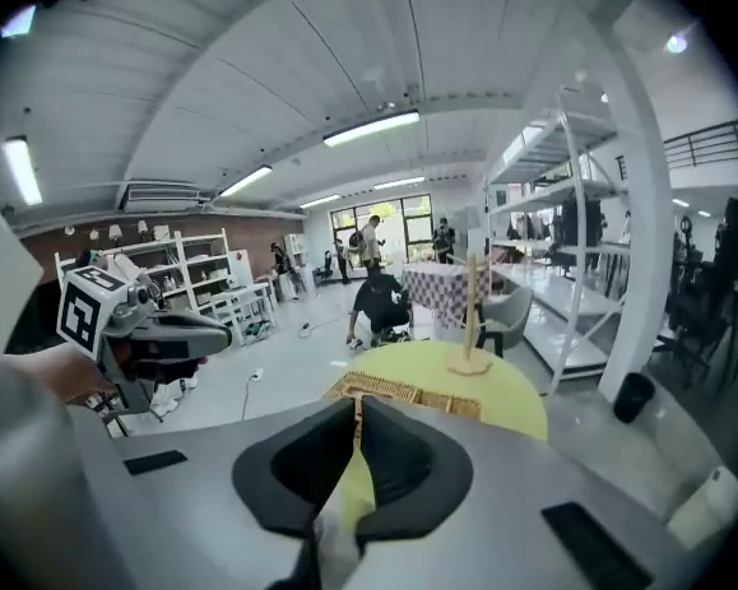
which of the spot at (344, 345) and the spot at (221, 214) does the camera see from farther away Answer: the spot at (221, 214)
Give the depth of the wooden stand relative to the camera. (Use 'N/A' if it's out of view.) Answer: about 56 centimeters
Could you estimate how far the tape measure is from the camera? (Use 'N/A' if it's out of view.) Answer: N/A
Point to a person. (Use 'N/A' if it's out of view.) Answer: (383, 311)
